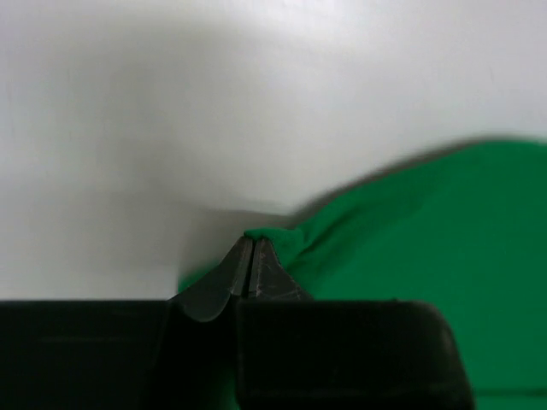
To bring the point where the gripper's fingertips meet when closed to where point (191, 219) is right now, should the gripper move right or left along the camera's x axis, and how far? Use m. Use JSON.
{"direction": "left", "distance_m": 0.031}

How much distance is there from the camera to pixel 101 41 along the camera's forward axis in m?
0.12

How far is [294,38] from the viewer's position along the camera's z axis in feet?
0.41

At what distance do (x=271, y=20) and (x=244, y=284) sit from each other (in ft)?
0.31

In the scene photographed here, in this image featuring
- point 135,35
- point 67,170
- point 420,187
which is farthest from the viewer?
point 420,187

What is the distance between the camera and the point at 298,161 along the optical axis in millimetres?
153

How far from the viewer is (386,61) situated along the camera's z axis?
0.443ft

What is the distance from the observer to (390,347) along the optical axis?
0.101ft

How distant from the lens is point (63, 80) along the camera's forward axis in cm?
12.1

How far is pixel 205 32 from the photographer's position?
12.0cm

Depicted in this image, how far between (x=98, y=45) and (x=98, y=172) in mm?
50

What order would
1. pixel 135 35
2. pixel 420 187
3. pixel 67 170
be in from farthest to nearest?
pixel 420 187 → pixel 67 170 → pixel 135 35

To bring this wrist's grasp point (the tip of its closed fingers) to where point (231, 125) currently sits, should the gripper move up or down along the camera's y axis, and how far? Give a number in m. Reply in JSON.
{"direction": "up", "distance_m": 0.051}

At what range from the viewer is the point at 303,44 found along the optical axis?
0.13m

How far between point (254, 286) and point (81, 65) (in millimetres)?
100

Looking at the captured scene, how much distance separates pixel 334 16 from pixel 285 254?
4.22 inches

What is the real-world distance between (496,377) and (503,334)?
0.154 ft

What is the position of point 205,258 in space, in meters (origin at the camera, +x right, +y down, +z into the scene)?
(-0.032, 0.026, 0.174)

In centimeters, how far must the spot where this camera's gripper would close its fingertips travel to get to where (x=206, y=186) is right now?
3.5

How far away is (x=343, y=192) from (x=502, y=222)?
9.3cm

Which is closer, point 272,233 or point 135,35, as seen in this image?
point 135,35

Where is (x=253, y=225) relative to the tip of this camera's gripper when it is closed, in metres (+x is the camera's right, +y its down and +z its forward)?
(-0.001, -0.008, 0.019)

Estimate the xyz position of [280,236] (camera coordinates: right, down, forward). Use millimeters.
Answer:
(7, 13, 162)

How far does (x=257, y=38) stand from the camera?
0.12 m

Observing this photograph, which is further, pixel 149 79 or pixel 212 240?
pixel 212 240

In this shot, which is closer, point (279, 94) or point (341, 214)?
point (279, 94)

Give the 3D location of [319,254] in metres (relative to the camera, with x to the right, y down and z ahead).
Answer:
(0.027, 0.024, 0.176)
